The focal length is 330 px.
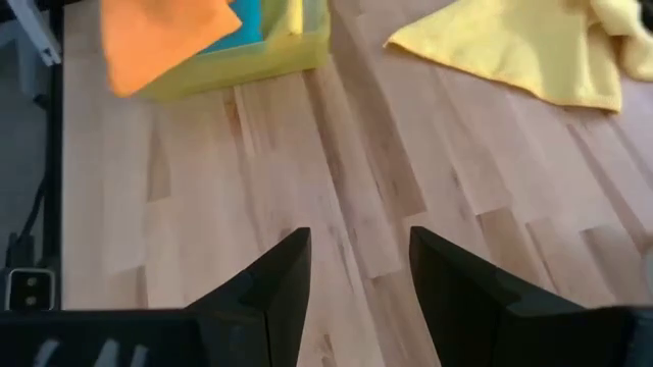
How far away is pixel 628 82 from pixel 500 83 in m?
0.142

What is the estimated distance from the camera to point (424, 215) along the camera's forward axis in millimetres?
347

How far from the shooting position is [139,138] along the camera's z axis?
1.334 ft

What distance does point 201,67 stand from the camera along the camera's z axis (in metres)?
0.377

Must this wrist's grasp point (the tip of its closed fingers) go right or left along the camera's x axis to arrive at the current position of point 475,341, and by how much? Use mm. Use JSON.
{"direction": "right", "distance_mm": 19}

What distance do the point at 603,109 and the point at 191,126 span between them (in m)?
0.482

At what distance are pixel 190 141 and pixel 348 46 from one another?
0.762ft

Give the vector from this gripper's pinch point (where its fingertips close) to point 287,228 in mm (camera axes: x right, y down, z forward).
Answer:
(-59, 29, 245)

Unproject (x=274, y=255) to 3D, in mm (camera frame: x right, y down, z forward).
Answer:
(-14, 17, 81)

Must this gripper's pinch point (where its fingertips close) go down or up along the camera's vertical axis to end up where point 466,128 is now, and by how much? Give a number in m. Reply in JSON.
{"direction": "up", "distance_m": 0.082}

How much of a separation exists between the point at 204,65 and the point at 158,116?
9.7cm

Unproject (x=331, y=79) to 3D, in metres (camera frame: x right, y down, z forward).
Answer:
(-0.001, -0.132, 0.412)

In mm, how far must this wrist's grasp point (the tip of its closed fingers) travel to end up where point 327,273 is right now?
238

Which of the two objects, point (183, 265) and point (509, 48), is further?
point (509, 48)

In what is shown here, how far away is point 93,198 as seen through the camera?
0.385 meters

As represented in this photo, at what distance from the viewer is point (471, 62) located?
0.400 m

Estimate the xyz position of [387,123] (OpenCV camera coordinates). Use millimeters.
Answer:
(64, -71, 385)

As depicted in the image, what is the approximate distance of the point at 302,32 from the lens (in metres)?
0.362

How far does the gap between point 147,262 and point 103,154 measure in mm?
154

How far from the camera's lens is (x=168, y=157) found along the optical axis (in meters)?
0.394

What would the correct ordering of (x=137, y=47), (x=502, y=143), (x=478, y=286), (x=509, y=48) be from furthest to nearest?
(x=509, y=48) > (x=502, y=143) > (x=137, y=47) > (x=478, y=286)

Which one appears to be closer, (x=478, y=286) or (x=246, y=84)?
(x=478, y=286)

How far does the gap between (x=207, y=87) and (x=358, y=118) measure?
19.4cm

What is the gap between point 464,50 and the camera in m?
0.405

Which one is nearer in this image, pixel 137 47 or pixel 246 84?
pixel 137 47

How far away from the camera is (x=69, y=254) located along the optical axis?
364 mm

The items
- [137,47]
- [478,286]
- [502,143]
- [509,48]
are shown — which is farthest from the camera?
[509,48]
